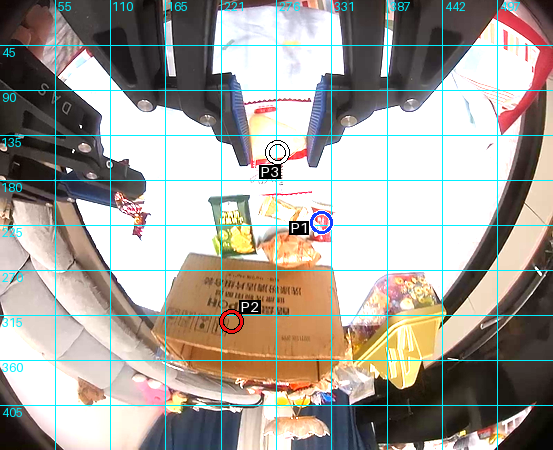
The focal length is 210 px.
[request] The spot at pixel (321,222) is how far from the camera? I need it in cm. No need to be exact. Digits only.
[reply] 26
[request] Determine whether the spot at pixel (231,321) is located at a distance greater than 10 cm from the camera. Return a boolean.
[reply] true
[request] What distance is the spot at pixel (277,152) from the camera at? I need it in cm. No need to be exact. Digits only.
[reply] 12
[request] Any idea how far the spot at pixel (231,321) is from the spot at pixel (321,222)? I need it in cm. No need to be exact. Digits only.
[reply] 16
